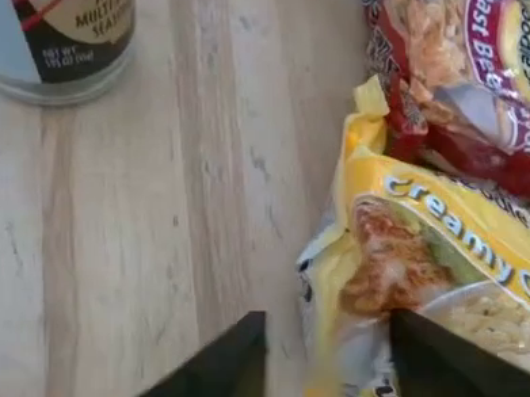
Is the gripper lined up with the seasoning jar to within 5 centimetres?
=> No.
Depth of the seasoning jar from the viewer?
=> 12.1 centimetres.
